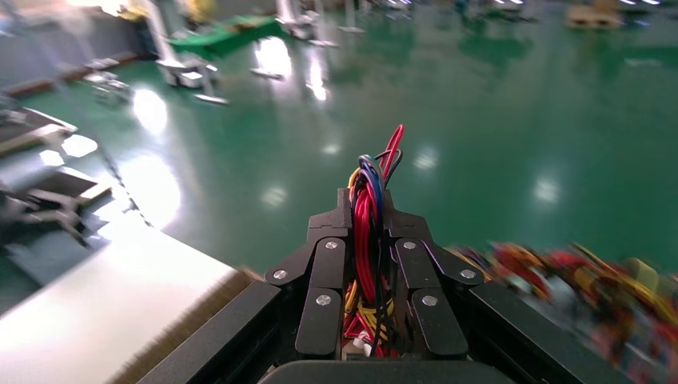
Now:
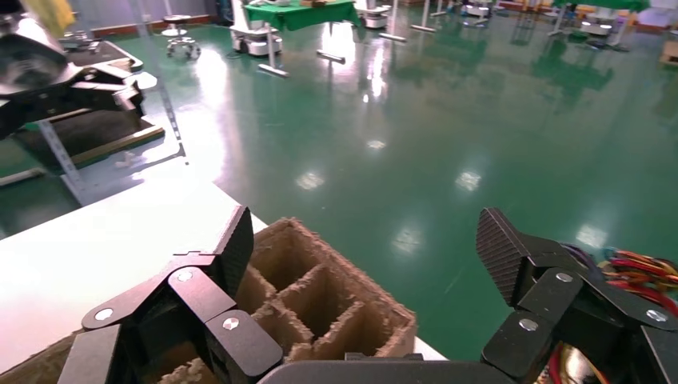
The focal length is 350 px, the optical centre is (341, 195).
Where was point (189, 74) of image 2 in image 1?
[126, 118]
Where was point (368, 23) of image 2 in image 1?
[297, 34]
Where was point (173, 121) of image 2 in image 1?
[117, 177]
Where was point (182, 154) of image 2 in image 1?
[134, 207]
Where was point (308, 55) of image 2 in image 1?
[244, 77]
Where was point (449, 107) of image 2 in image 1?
[390, 103]
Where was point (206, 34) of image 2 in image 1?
[135, 74]
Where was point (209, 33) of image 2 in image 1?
[138, 71]
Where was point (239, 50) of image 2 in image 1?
[174, 85]
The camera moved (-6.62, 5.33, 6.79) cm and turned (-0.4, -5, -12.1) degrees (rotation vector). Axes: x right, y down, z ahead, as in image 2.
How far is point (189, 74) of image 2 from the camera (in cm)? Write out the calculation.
Same point in image 1: (126, 118)
Lens distortion: small
Without the rotation = (126, 118) rotated by (0.4, 5, 12.1) degrees = (185, 81)
Disparity in y = 81 - 74 = 7 px, too small to triangulate
Estimated depth ~ 390.1 cm
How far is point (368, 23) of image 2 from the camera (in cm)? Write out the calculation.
Same point in image 1: (297, 34)
Lens distortion: small
Without the rotation = (297, 34) rotated by (0.4, 5, 12.1) degrees = (362, 29)
Disparity in x = 362 - 368 = -6 px, too small to triangulate
Estimated depth ~ 586.9 cm
